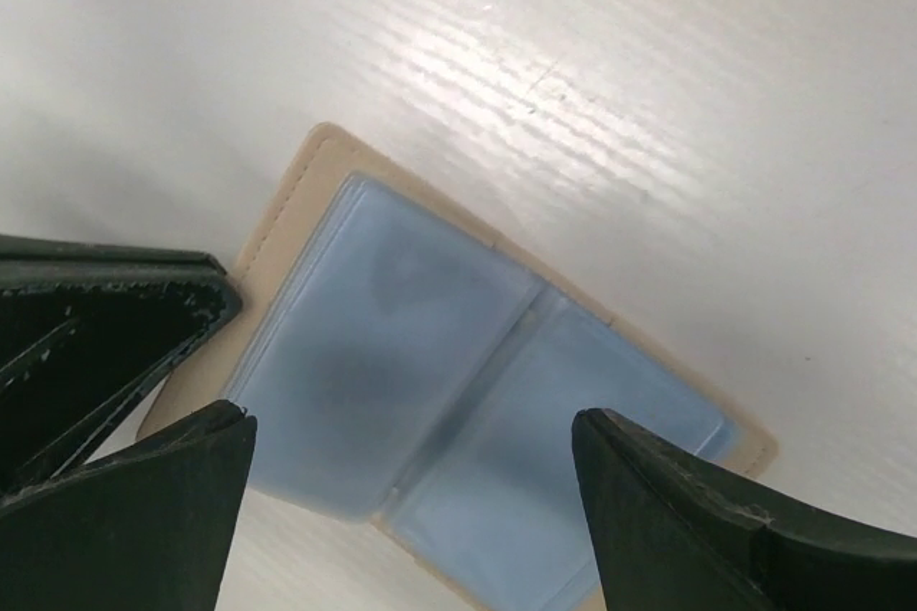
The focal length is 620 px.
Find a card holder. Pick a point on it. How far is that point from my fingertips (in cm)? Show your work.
Where the fingertips would meet: at (410, 418), depth ≈ 14.9 cm
Card holder: at (414, 355), depth ≈ 18.4 cm
Ahead = object depth - fingertip depth = 18.4 - 14.9 = 3.5 cm
Right of the fingertips ≈ 0.1 cm
Down from the fingertips ≈ -1.4 cm
Straight-line distance = sqrt(ahead^2 + right^2 + down^2) = sqrt(3.5^2 + 0.1^2 + (-1.4)^2) = 3.8 cm
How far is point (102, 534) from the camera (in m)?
0.080
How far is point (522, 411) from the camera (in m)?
0.185
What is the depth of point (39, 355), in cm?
13.7
